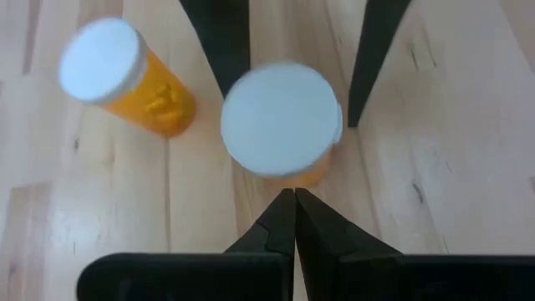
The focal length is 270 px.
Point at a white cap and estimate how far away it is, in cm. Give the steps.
Pixel: (281, 118)
Edges: (223, 139), (336, 101)
Size in pixels = √((336 - 223)² + (139 - 101)²) = 119 px
Physical size ≈ 4.4 cm
Depth = focal length × physical size / size in pixels = 270 × 4.4 / 119 = 10.0 cm
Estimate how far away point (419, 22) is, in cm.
17.0
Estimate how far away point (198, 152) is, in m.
0.178
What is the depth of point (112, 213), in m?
0.180
